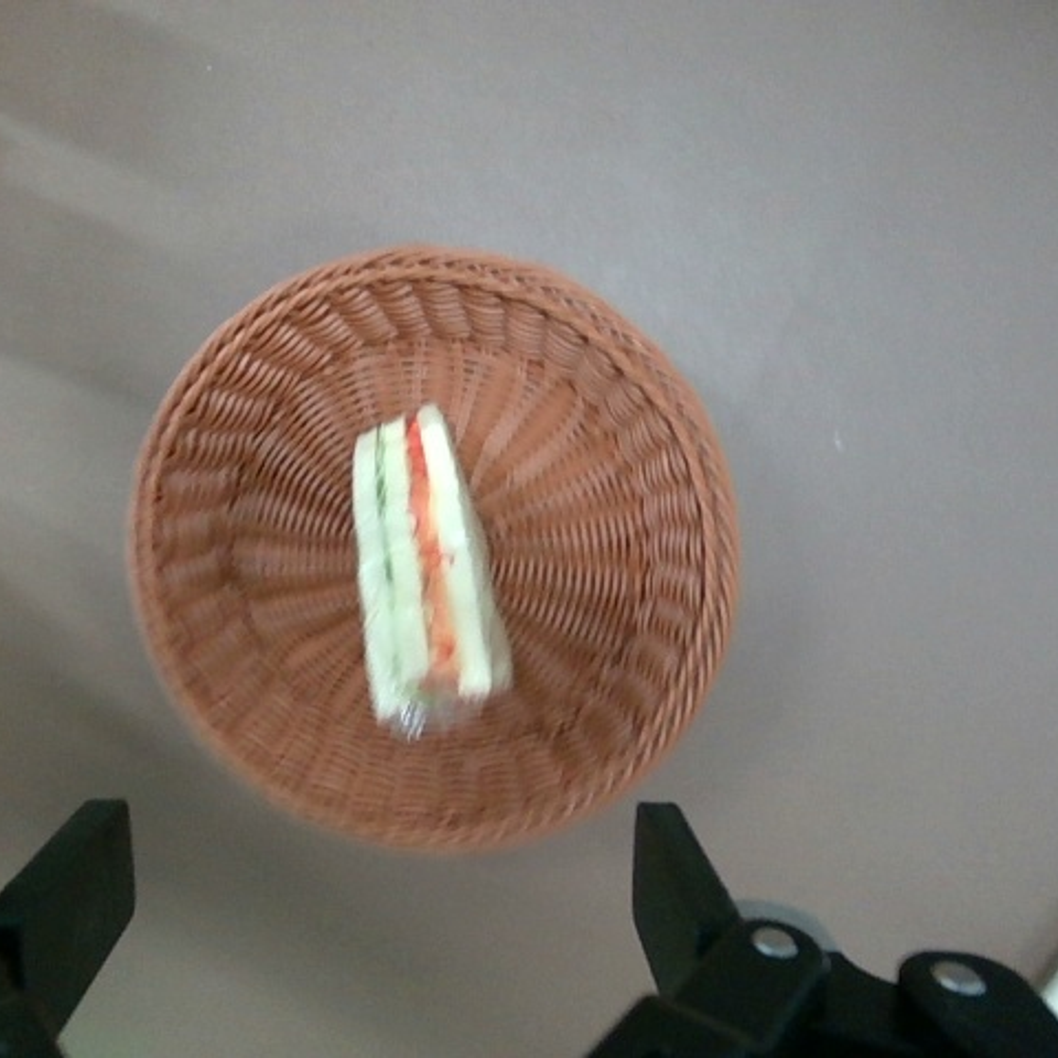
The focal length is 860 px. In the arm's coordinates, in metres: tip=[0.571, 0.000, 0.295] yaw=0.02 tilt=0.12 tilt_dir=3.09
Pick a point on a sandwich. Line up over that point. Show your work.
Sandwich: at (430, 576)
Spot straight below the gripper: (477, 589)
Offset right in the picture ≈ -0.020 m
Offset up in the picture ≈ 0.005 m
Picture right, in the arm's axes = (cos(yaw), sin(yaw)) = (cos(0.02), sin(0.02)) = (1.000, 0.020)
Picture up, in the arm's axes = (-sin(yaw), cos(yaw)) = (-0.020, 1.000)
Move = offset right × picture right + offset up × picture up = -0.020 × (1.000, 0.020) + 0.005 × (-0.020, 1.000) = (-0.020, 0.005) m
Goal = tip + move = (0.571, 0.000) + (-0.020, 0.005) = (0.551, 0.005) m
Length of the move = √((-0.020)² + 0.005²) = 0.021 m
Already lined up (within 0.02 m)? 0.021 ≥ 0.02, so no
